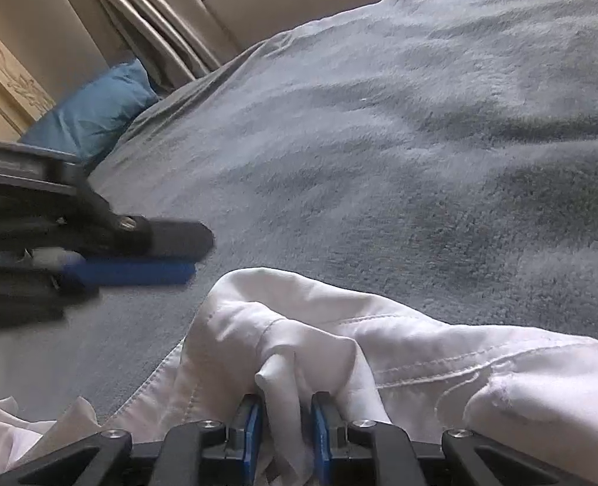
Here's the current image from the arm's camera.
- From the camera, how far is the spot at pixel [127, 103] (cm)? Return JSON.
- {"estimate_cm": 84.9}
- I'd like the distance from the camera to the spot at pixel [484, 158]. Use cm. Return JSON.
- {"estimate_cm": 19.8}
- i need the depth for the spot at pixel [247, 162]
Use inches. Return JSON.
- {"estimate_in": 13.5}
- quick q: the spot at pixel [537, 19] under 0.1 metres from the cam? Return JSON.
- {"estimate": false}
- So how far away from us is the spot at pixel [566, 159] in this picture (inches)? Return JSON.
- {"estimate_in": 6.6}
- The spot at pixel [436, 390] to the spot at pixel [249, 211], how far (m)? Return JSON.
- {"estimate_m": 0.195}
